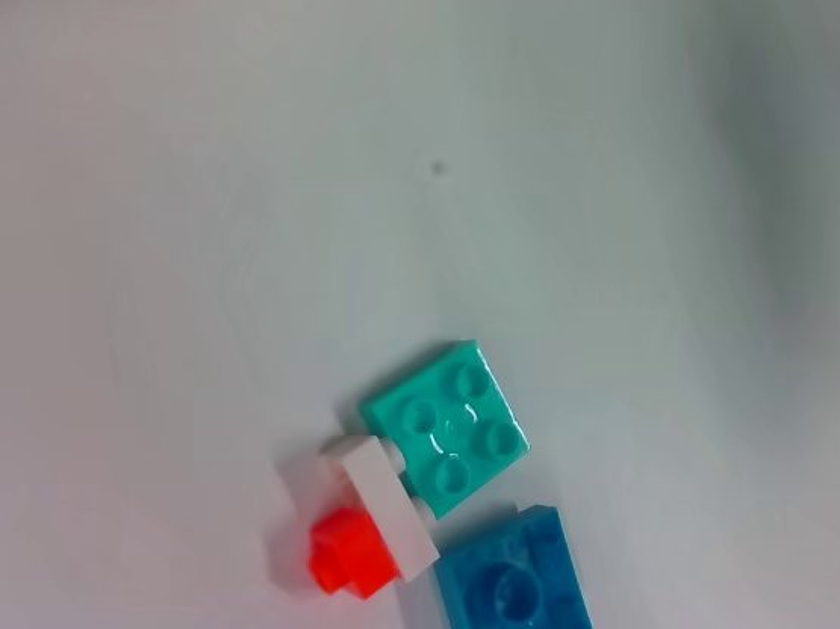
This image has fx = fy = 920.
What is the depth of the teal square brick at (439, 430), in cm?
22.2
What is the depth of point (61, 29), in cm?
19.2
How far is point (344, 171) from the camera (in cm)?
21.8
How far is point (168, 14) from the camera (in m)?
0.203
